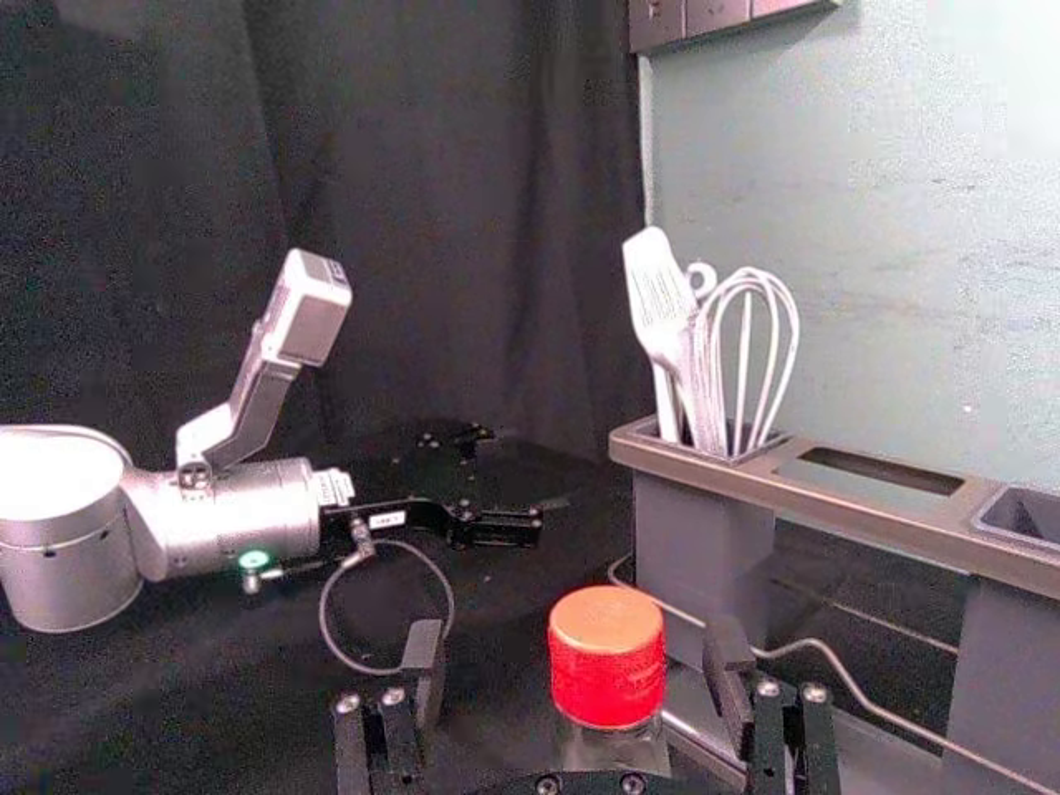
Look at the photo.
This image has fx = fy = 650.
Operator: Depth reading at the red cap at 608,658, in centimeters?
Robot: 15 cm
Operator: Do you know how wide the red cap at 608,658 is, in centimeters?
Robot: 3 cm
